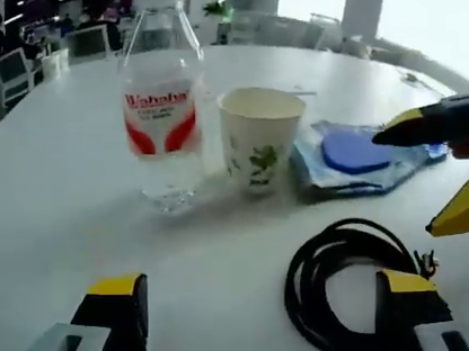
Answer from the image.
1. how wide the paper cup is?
roughly 5.8 centimetres
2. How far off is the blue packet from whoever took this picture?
roughly 27.1 centimetres
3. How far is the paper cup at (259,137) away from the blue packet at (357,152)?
roughly 15.7 centimetres
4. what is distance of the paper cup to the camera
roughly 17.1 centimetres
